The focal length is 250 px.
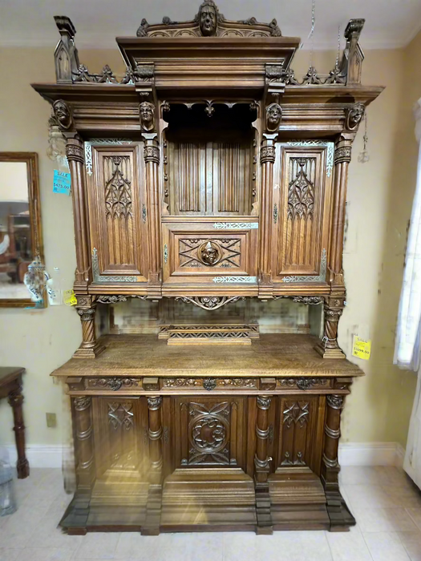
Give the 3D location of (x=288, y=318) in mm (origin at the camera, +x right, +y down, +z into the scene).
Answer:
(552, 270, 1789)

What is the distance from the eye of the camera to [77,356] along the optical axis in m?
1.40

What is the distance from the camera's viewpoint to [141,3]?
140cm

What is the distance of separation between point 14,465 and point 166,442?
1322mm

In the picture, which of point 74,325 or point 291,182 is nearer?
point 291,182

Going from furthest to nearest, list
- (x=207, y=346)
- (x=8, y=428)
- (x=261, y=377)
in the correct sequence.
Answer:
(x=8, y=428)
(x=207, y=346)
(x=261, y=377)

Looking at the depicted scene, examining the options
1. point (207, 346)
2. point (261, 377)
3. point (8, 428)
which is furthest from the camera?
point (8, 428)

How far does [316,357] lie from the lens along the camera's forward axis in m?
1.43

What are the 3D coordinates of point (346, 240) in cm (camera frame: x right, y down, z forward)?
(93, -28, 173)

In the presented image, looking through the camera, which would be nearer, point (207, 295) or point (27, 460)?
point (207, 295)

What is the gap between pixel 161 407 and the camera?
1.38 meters

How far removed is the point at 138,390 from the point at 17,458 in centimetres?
127

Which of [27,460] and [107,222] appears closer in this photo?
[107,222]

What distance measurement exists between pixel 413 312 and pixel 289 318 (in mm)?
699

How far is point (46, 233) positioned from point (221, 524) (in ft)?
6.68

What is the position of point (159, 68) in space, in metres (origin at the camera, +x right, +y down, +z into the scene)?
(-0.24, -0.99, 1.18)

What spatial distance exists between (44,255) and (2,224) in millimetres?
328

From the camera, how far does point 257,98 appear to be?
4.13 ft

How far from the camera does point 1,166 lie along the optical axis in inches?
64.1

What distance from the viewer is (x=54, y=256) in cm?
171

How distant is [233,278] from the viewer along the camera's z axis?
4.51 feet

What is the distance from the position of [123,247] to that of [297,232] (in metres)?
0.96

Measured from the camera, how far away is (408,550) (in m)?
1.33
